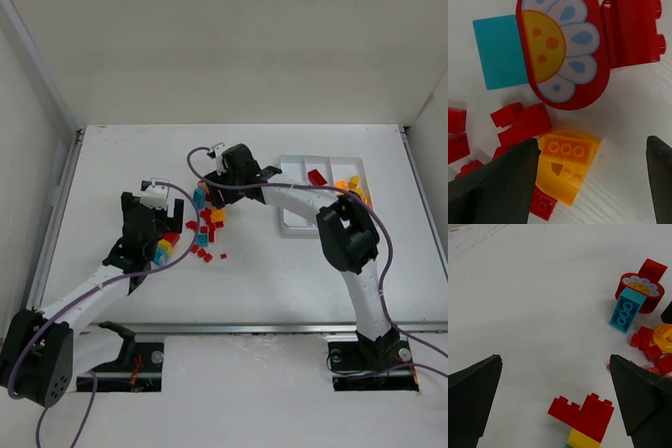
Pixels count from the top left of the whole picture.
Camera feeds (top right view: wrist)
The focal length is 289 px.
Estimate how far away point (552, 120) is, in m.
0.193
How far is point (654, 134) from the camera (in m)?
0.185
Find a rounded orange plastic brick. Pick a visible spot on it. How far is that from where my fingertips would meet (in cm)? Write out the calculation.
Where the fingertips would meet: at (592, 143), depth: about 14.9 cm
Rounded orange plastic brick: at (563, 161), depth: about 18.2 cm
Ahead = object depth - fingertip depth = 18.2 - 14.9 = 3.3 cm
Right of the fingertips: about -1.9 cm
Down from the fingertips: about 1.6 cm
Distance = sqrt(ahead^2 + right^2 + down^2) = sqrt(3.3^2 + (-1.9)^2 + 1.6^2) = 4.1 cm
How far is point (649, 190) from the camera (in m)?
0.190
